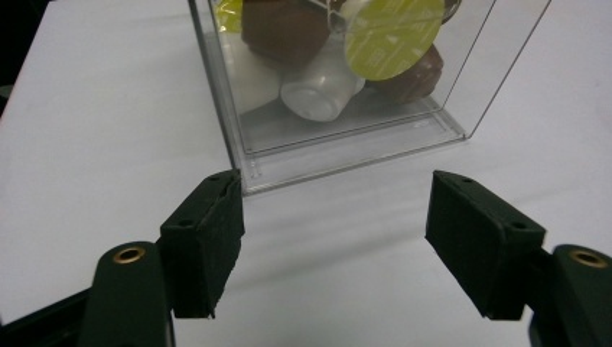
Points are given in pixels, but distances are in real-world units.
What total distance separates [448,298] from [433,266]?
0.02m

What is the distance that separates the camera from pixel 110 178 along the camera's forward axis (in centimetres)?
21.7

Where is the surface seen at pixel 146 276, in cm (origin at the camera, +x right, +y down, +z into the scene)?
(-3.2, 2.0, 6.1)

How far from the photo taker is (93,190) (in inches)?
8.26

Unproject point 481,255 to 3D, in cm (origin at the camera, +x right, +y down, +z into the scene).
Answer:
(4.4, 2.1, 7.9)

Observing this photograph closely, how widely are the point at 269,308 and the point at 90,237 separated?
118mm

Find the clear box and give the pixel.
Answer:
(345, 138)

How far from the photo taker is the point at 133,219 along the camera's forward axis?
0.659ft

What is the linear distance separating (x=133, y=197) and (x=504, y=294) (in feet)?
0.70

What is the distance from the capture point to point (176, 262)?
0.236 feet

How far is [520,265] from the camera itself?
0.236 ft

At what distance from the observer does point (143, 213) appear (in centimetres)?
20.4

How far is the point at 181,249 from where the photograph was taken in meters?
0.07

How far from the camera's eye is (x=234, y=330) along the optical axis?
0.545 ft

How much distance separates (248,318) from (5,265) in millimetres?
139
